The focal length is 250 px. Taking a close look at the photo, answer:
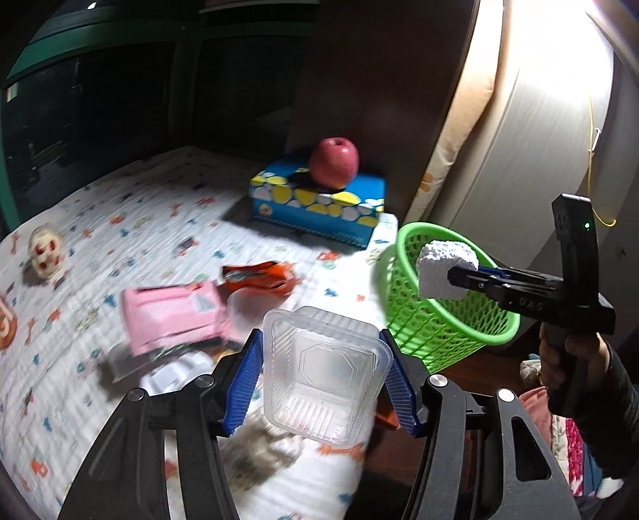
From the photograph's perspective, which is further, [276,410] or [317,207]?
[317,207]

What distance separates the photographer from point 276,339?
109 millimetres

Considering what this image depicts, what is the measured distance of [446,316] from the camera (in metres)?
0.275

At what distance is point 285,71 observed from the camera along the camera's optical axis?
0.484 m

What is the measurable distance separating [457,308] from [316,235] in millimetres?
354

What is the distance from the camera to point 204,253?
0.359 meters

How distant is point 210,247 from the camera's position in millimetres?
371

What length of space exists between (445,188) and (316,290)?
0.788 m

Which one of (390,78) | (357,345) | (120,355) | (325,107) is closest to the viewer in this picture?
(357,345)

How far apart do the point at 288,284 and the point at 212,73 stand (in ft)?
2.433

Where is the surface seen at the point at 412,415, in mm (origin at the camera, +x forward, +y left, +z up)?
(64, -29, -45)

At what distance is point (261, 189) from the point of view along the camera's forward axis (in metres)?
0.389

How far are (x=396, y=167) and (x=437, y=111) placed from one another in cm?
15.2

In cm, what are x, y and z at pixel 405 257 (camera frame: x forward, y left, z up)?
(34.0, -12.5, 2.1)

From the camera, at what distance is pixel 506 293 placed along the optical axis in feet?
0.489

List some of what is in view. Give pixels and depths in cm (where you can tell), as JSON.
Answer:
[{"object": "foam block", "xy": [442, 271], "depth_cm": 22.3}, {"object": "clear plastic container", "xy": [326, 374]}]

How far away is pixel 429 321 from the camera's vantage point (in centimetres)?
30.9

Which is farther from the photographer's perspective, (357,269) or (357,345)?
(357,269)
